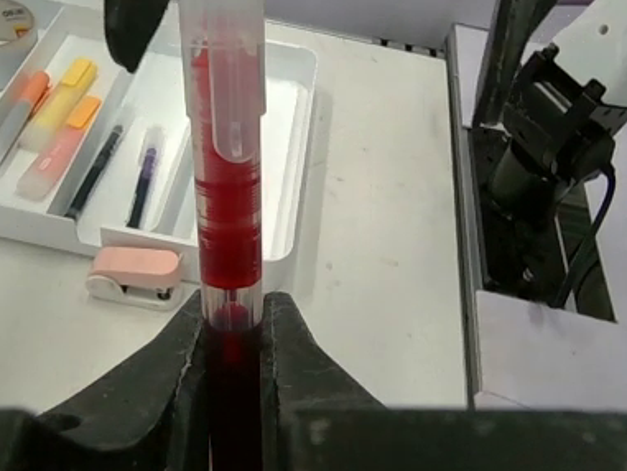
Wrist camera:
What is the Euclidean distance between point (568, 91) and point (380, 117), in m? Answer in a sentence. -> Taking depth into account, point (568, 91) and point (380, 117) are 0.207 m apart.
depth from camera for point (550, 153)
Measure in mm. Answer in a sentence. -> Measured from the camera, point (550, 153) is 492 mm away.
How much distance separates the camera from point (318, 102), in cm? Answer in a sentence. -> Relative to the camera, point (318, 102) sits at a depth of 64.4 cm.
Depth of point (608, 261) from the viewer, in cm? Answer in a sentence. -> The z-distance from the camera to point (608, 261) is 58.3 cm.
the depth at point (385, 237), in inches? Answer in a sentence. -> The camera is separated from point (385, 237) by 21.4 in.
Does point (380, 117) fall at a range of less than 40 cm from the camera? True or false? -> false
